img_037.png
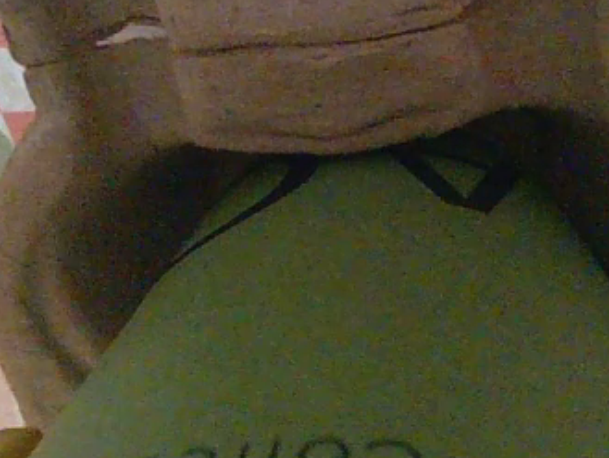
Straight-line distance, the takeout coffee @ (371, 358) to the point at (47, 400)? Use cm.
6.6
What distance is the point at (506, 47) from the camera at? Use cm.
7.6
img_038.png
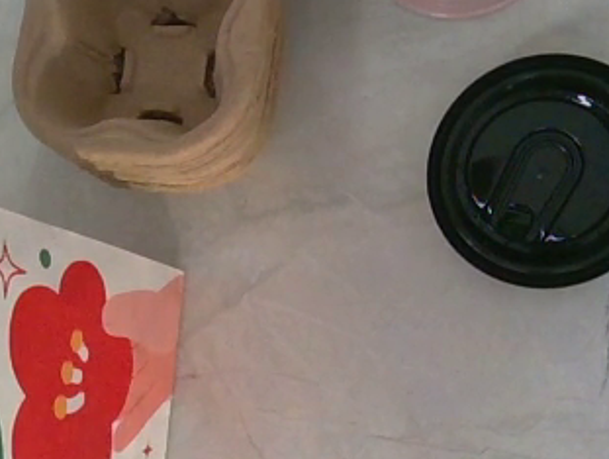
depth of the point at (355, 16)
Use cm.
38.8
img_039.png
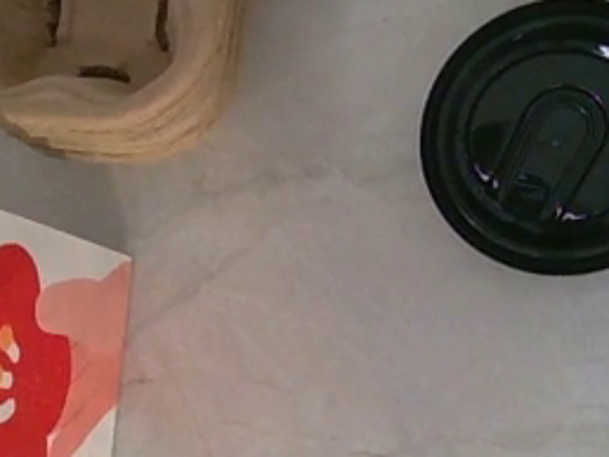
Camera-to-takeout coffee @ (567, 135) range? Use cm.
33.2
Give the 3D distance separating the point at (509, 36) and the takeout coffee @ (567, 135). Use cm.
4.1
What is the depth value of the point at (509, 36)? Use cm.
31.8
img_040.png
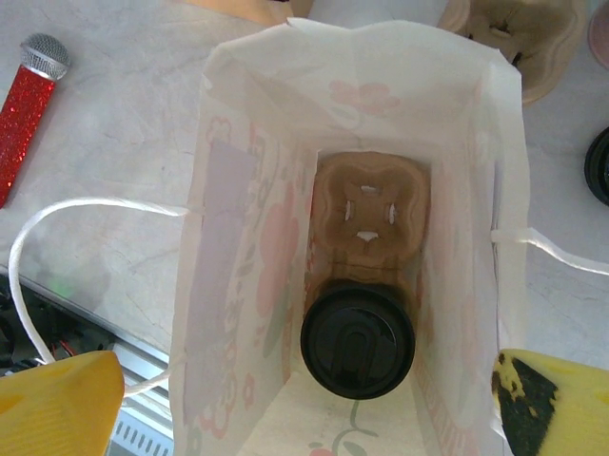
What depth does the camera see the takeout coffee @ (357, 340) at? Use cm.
28.0
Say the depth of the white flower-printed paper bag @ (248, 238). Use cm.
21.9
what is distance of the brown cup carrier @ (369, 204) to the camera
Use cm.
38.4
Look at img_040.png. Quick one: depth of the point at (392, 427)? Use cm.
26.2
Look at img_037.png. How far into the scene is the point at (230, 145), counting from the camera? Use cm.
8.2
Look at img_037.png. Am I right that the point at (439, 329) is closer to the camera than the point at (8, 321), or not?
yes
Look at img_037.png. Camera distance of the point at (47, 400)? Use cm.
10.8
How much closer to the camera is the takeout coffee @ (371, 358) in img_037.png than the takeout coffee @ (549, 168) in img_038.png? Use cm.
26.4
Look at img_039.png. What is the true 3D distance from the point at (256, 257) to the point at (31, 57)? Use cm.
11.8
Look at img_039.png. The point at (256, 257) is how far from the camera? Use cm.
37.3
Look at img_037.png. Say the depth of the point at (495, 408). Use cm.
5.7
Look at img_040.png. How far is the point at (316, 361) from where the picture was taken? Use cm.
28.6
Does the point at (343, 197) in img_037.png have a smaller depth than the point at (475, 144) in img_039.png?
yes
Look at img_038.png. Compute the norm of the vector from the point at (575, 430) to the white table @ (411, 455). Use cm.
6.8
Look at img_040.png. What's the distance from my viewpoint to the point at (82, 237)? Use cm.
46.9
